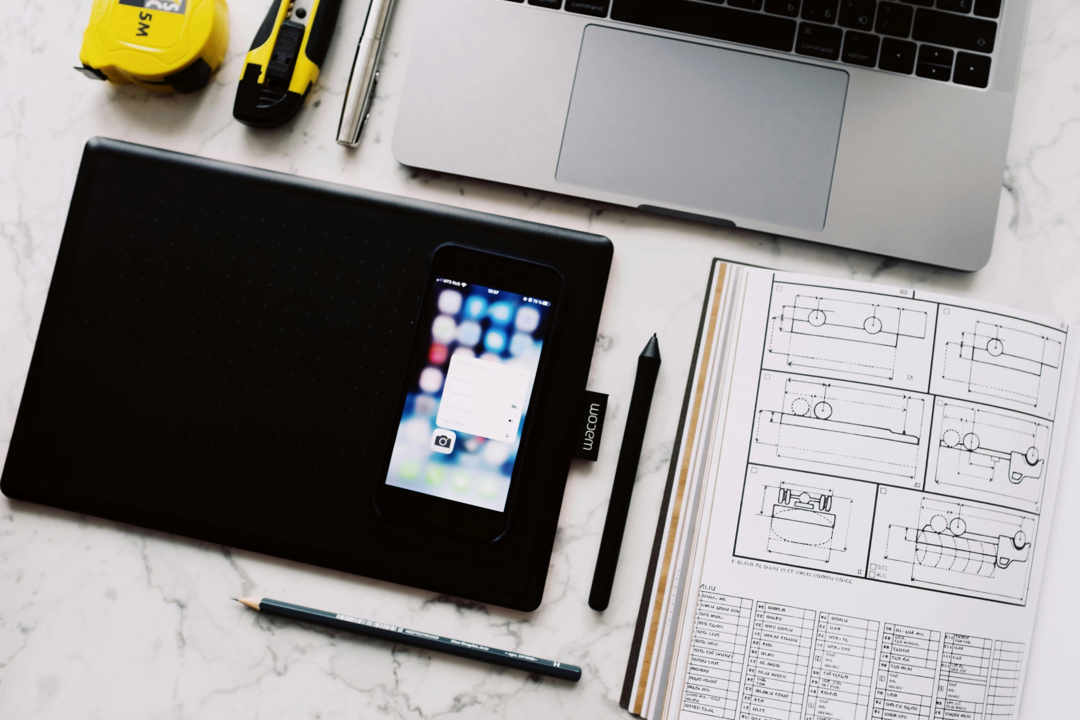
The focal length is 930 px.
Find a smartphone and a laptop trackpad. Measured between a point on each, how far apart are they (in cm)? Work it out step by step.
Smartphone: at (470, 393), depth ≈ 46.3 cm
Laptop trackpad: at (702, 127), depth ≈ 46.3 cm
Offset in the image plane ≈ 17.5 cm
Depth offset = 46.3 - 46.3 = 0.0 cm
Total distance = √(offset in the image plane² + depth offset²) = √(17.5² + 0.0²) = 17.5 cm
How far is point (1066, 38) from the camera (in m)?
0.488
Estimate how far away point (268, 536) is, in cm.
46.4
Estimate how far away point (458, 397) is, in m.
0.463
